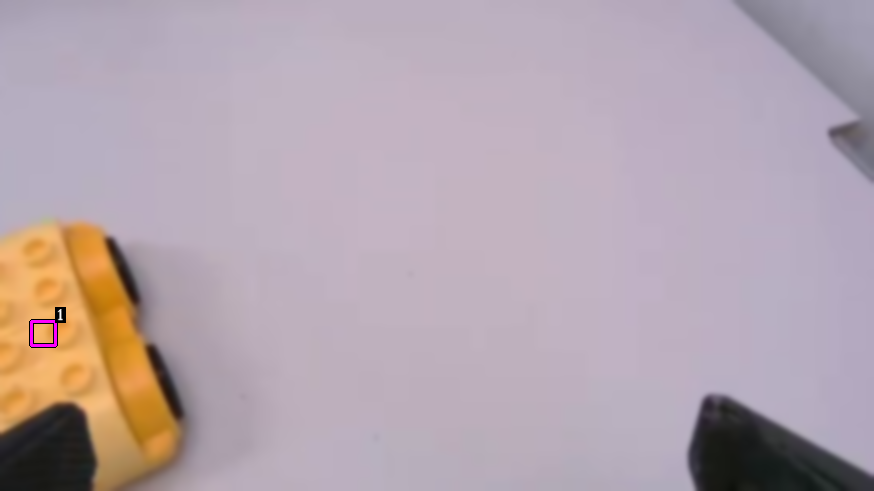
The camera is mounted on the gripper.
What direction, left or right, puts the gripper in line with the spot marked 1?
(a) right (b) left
b
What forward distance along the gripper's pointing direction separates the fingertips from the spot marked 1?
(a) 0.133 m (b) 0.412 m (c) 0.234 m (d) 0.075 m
d
